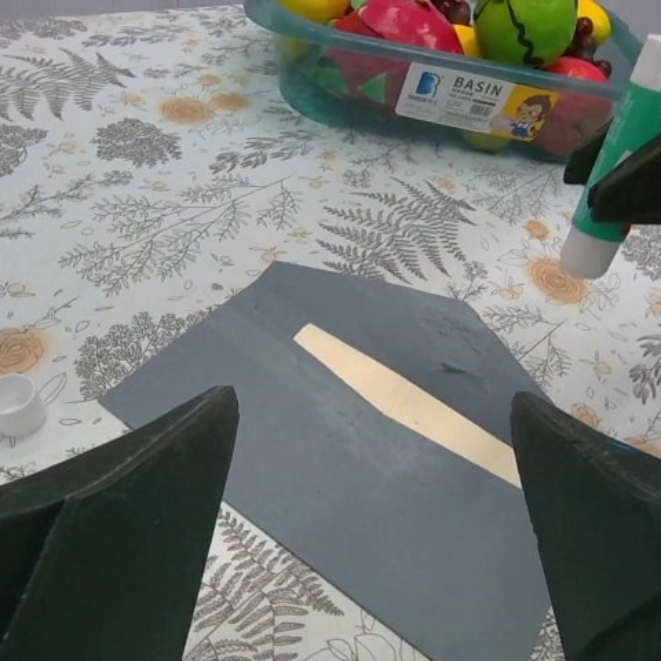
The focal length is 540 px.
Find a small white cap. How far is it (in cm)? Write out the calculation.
Position in the image: (13, 405)
Edge pixels: (0, 378), (26, 434)
Span in pixels = sqrt((26 - 0)^2 + (434 - 378)^2) = 62 px
Actual span: about 2.6 cm
Distance = focal length * actual span / span in pixels = 540 * 2.6 / 62 = 22.6 cm
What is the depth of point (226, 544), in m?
0.223
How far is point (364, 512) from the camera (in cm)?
24.3
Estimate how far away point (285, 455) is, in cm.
25.3
